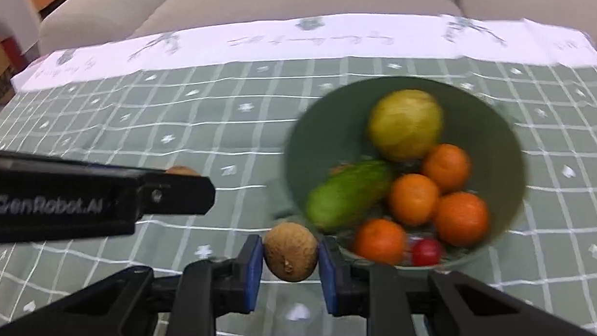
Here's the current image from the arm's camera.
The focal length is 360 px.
Not the length, the width: how wide is the yellow-green round fruit located at (405, 123)?

about 0.069 metres

Need the farther of the yellow-green round fruit located at (405, 123) and the green cucumber from the camera.

the yellow-green round fruit

Work out how far the small red fruit located at (427, 252) is from the camera's viewpoint.

about 0.267 metres

Estimate the true distance between the yellow-green round fruit located at (405, 123) and the small red fruit located at (427, 252).

about 0.107 metres

